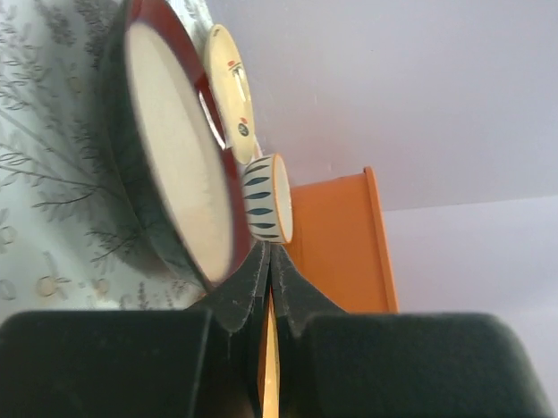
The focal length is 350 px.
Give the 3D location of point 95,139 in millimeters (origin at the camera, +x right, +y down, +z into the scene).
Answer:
(-95, -36, 178)

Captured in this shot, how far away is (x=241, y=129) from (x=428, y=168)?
0.402m

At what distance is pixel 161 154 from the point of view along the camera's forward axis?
0.758 ft

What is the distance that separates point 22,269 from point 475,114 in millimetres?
605

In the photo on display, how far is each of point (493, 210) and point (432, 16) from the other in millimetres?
470

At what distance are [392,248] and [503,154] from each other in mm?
265

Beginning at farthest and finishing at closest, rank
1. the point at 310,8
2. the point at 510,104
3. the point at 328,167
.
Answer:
the point at 328,167
the point at 510,104
the point at 310,8

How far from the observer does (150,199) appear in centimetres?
14.4

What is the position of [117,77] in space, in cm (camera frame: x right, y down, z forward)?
(-6.1, -5.0, 13.1)

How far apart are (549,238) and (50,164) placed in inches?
32.14

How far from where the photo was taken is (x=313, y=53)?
0.466 m

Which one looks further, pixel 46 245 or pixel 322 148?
pixel 322 148

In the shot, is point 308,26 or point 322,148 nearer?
point 308,26

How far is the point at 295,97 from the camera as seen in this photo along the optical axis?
0.532m

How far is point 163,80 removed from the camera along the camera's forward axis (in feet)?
0.796

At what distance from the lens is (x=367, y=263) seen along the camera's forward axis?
0.425 meters

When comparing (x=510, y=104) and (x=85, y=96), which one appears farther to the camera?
(x=510, y=104)

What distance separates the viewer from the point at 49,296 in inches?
5.44

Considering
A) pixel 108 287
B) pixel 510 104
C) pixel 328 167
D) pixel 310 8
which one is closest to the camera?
pixel 108 287

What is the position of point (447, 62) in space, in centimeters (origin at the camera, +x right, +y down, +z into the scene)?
(22.7, -19.7, 47.3)

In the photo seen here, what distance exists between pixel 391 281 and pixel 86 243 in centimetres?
33.2

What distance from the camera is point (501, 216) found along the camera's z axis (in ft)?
2.364

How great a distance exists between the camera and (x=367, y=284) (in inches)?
16.24
